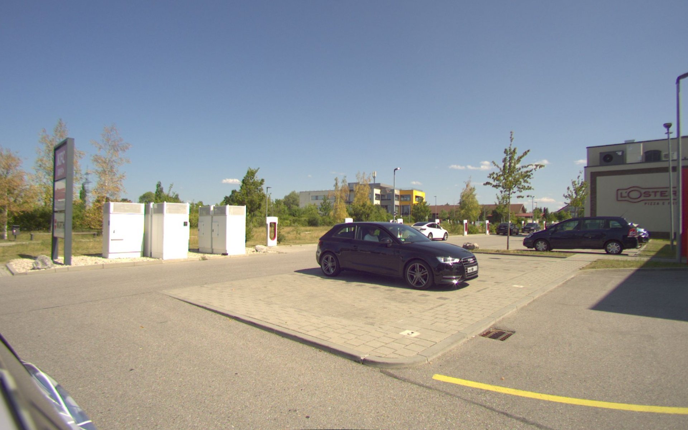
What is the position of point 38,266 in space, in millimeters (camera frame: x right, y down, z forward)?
(-9685, 1654, 11555)

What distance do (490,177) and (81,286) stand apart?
16.5 m

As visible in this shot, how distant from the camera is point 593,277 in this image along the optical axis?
9.13 meters

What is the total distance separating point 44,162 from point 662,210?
173 ft

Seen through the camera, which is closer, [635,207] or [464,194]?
[635,207]

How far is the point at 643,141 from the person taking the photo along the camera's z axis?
35980 millimetres

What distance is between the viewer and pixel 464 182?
71.5m

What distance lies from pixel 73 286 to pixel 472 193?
6634 cm

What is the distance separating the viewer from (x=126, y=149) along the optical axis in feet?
100

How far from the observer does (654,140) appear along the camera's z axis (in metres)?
35.4

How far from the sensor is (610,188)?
3484 centimetres

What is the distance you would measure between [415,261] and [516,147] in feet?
38.1

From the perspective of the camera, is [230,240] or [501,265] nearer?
[501,265]

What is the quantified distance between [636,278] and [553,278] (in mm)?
2425

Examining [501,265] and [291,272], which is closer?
[291,272]

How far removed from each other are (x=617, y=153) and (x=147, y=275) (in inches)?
1695

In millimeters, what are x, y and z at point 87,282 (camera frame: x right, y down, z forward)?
(-6328, 1677, 9016)

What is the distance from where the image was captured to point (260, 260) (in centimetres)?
1487

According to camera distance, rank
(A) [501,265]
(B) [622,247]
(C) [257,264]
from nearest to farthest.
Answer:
(A) [501,265] < (C) [257,264] < (B) [622,247]

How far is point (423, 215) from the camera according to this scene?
62324mm

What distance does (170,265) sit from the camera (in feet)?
44.3

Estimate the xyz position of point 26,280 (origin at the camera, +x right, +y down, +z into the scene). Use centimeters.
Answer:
(-851, 177, 974)

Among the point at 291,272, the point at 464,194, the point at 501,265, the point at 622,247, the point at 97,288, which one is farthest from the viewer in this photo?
the point at 464,194
